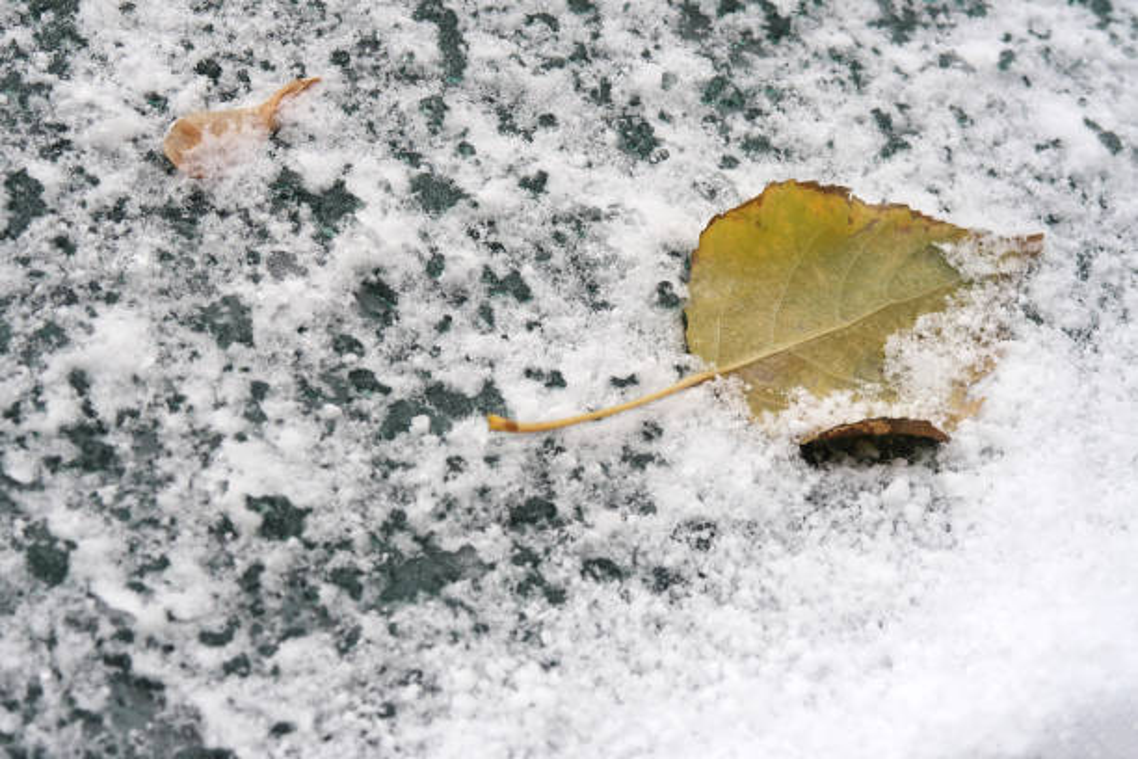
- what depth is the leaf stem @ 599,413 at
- Depth: 22.2 cm.
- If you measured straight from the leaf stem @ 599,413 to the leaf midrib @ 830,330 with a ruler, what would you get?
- Somewhere around 4.3 cm.
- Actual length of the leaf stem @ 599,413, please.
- That's around 4.0 cm.
